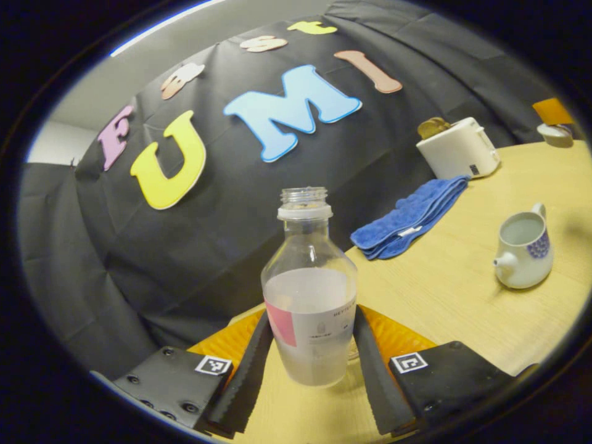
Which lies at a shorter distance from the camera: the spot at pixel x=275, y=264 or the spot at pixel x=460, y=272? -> the spot at pixel x=275, y=264
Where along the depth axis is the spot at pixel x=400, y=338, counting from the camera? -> around 0.078 meters
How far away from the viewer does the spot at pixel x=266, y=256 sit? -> around 0.580 meters
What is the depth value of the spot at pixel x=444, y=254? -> around 0.268 meters
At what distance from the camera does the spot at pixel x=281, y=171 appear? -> around 0.540 meters
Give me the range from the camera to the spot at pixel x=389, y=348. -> around 0.071 meters
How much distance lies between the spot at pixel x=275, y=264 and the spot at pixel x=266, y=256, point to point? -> around 0.483 meters
